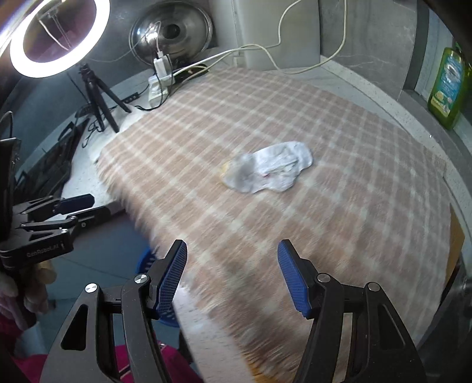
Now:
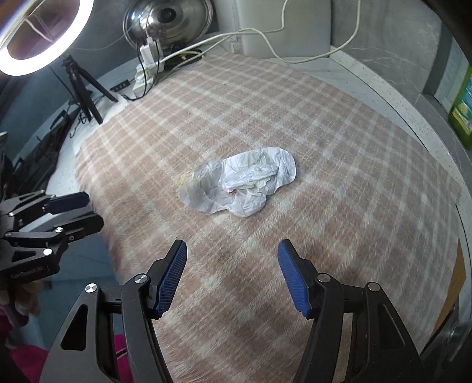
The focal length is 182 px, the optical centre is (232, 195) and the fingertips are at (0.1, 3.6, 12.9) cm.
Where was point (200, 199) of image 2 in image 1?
[241, 183]
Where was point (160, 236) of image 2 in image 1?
[210, 216]
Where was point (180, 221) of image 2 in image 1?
[225, 203]
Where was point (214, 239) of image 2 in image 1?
[261, 210]
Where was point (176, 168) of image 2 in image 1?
[211, 162]
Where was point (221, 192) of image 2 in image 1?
[257, 177]
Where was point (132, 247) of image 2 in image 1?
[181, 230]
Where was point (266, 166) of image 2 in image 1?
[289, 155]
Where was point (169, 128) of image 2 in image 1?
[195, 131]
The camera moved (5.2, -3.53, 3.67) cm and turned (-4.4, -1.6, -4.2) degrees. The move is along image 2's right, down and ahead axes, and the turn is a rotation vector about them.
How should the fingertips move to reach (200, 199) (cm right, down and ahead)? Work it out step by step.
In image 1: (241, 183)
Lens distortion: small
Without the rotation = (241, 183) rotated by (4.4, 1.6, 4.2) degrees = (248, 170)
Shift in x = 248 - 200 = 48 px
Pixels from centre = 248 - 232 = 16 px
Depth = (focal length * move right - pixels from centre * move ahead) / shift = (182 * 5.2 - 16 * 3.67) / 48 = (946.4 - 58.72) / 48 = 887.68 / 48 = 18.5 cm
Right of the camera = (x - centre x) * depth / focal length = (200 - 232) * 18.5 / 182 = -3.3 cm
Down from the camera = (y - centre y) * depth / focal length = (199 - 195) * 18.5 / 182 = 0.4 cm
From the fingertips = (right, down, depth) - fingertips = (-3.3, 0.4, 18.5) - (0.1, 3.6, 12.9) = (-3.4, -3.2, 5.6) cm
Would closing now pinch that exact spot? no
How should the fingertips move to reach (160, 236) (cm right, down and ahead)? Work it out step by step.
In image 1: (210, 216)
Lens distortion: too large to triangulate
Depth by eye ~ 17.1 cm
Right of the camera ~ -7.3 cm
Down from the camera ~ 4.1 cm
From the fingertips = (right, down, depth) - fingertips = (-7.3, 4.1, 17.1) - (0.1, 3.6, 12.9) = (-7.4, 0.5, 4.2) cm
Would closing now pinch that exact spot? no
